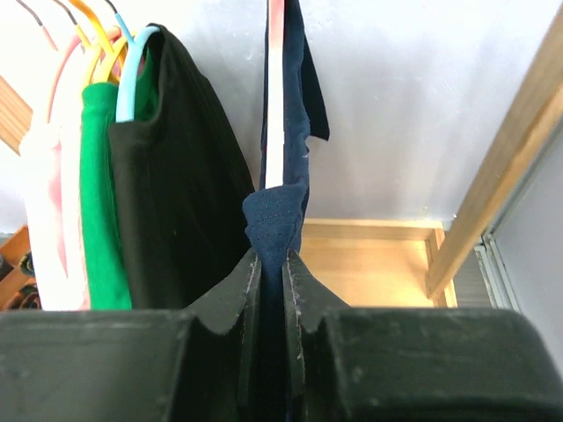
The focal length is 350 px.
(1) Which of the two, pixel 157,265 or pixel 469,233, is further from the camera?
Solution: Pixel 469,233
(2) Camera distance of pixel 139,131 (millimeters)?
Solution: 221 mm
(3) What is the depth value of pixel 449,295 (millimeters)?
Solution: 559 mm
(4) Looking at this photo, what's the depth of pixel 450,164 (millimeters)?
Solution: 598 mm
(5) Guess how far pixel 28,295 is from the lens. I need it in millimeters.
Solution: 659 mm
